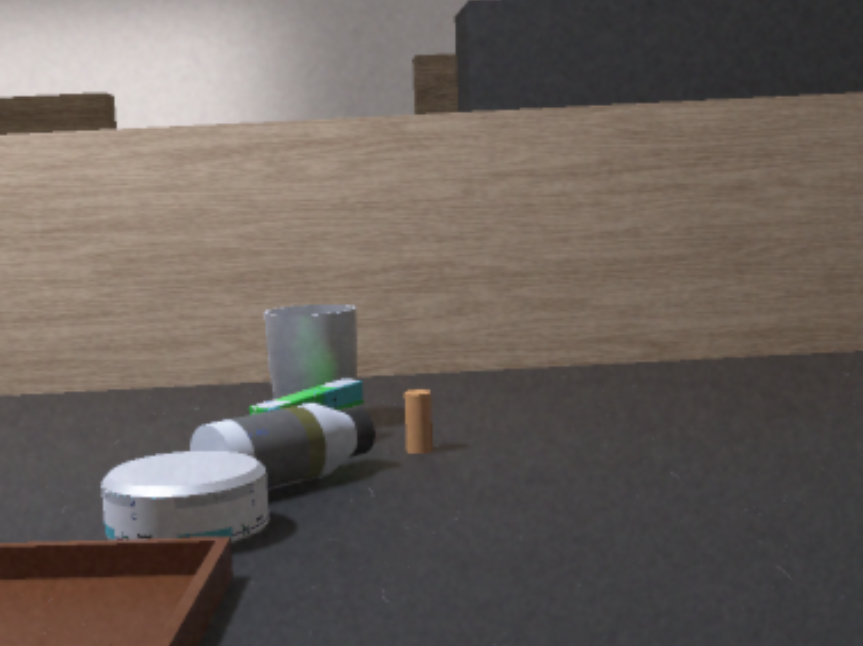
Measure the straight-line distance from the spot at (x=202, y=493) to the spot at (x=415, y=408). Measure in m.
about 0.23 meters
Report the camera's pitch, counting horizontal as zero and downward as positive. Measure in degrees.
about 7 deg
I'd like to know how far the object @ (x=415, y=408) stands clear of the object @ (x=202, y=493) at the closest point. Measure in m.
about 0.16 meters
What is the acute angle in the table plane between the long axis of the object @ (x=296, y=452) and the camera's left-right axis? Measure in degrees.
about 44 deg
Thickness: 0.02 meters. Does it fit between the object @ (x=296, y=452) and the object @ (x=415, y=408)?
yes
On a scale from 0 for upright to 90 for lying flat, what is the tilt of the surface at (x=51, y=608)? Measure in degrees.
about 90 deg
